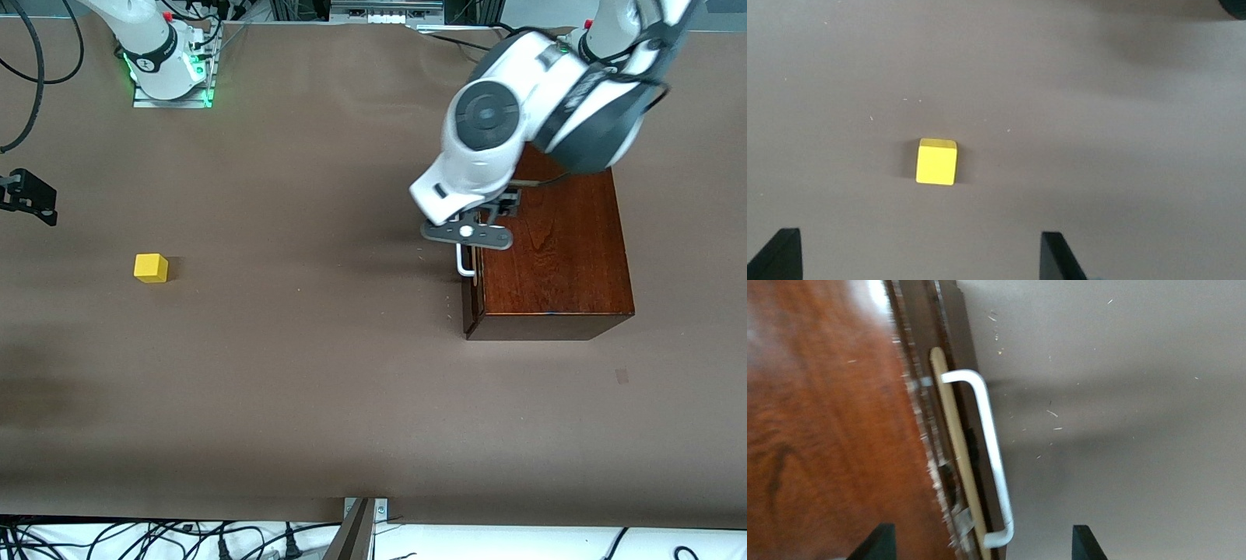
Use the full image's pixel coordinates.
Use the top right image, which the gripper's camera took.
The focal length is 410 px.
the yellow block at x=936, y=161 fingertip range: 0.365 m
